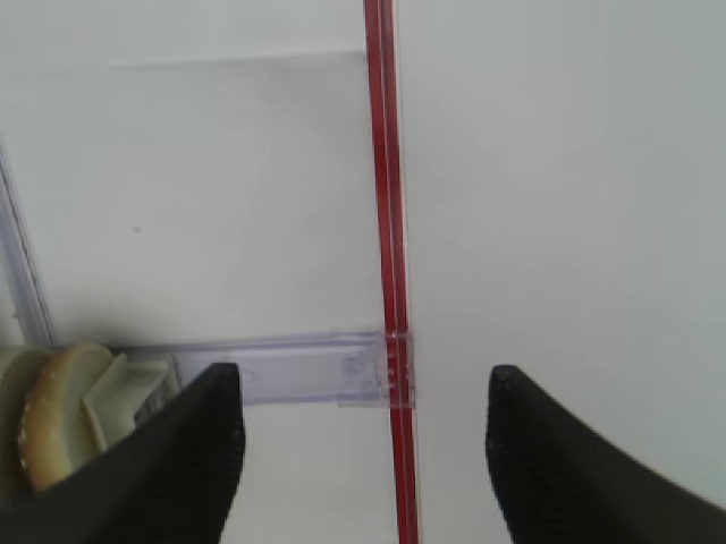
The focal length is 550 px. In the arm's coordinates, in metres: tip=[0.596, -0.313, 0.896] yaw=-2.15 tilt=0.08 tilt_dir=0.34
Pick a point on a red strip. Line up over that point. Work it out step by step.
Red strip: pixel (391, 285)
Going straight down, the gripper lands at: (382, 236)
Error right in the image ≈ 0.005 m
Error up in the image ≈ -0.022 m
Image right, in the arm's axes = (cos(yaw), sin(yaw)) = (cos(-2.15), sin(-2.15)) = (-0.547, -0.837)
Image up, in the arm's axes = (-sin(yaw), cos(yaw)) = (0.837, -0.547)
Move = error right × image right + error up × image up = 0.005 × (-0.547, -0.837) + (-0.022) × (0.837, -0.547) = (-0.021, 0.008) m
New position = tip + move = (0.596, -0.313) + (-0.021, 0.008) = (0.575, -0.305) m
Length of the move = √((-0.021)² + 0.008²) = 0.022 m
Lined up before moving (within 0.02 m)? 0.022 ≥ 0.02, so no
